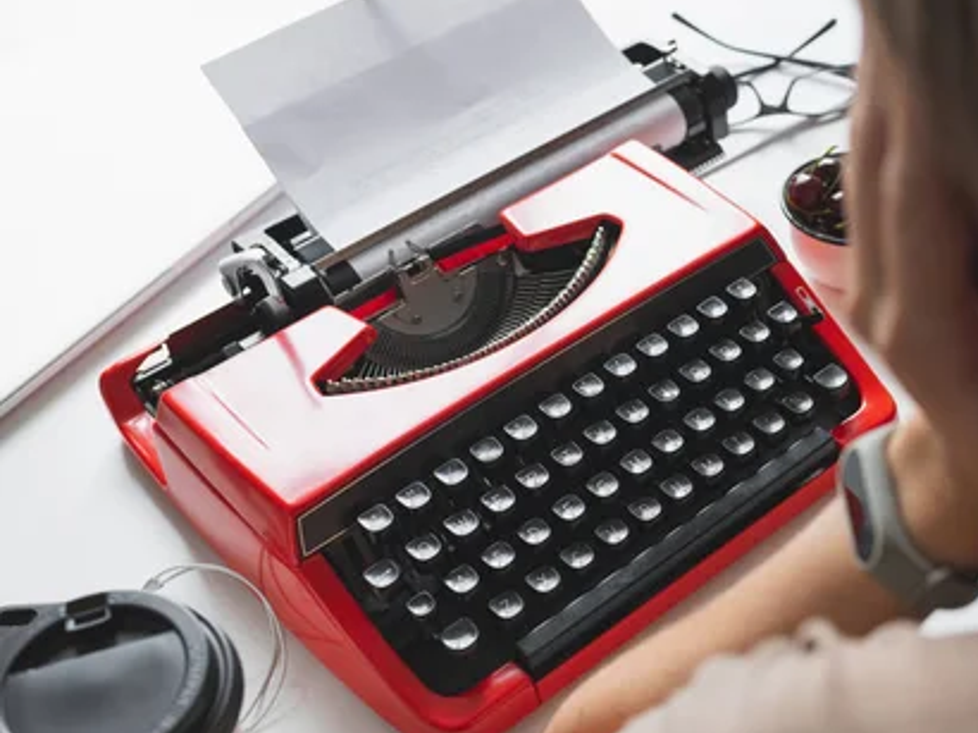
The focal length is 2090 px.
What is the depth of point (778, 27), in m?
1.298
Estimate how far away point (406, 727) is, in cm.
88.2
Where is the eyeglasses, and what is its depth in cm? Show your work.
Position in the image: (802, 89)
Edges: (671, 15), (852, 96)
Size in the image = √((852 − 671)² + (96 − 15)²) = 198 px
Actual size ≈ 11.7 cm
Depth = focal length × actual size / size in the image = 2090 × 11.7 / 198 = 123.5 cm
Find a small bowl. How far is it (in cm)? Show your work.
Position in the image: (816, 242)
Edges: (790, 175), (836, 292)
Size in the image = √((836 − 790)² + (292 − 175)²) = 126 px
Actual size ≈ 6.2 cm
Depth = focal length × actual size / size in the image = 2090 × 6.2 / 126 = 102.8 cm
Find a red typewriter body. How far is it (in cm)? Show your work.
Position in the image: (358, 445)
Edges: (230, 559), (795, 273)
Size in the image = √((795 − 230)² + (559 − 273)²) = 633 px
Actual size ≈ 27.9 cm
Depth = focal length × actual size / size in the image = 2090 × 27.9 / 633 = 92.1 cm
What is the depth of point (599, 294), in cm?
98.2
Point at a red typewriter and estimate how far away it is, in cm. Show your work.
Position in the image: (502, 421)
Edges: (208, 536), (816, 299)
Size in the image = √((816 − 208)² + (536 − 299)²) = 653 px
Actual size ≈ 29.6 cm
Depth = focal length × actual size / size in the image = 2090 × 29.6 / 653 = 94.7 cm
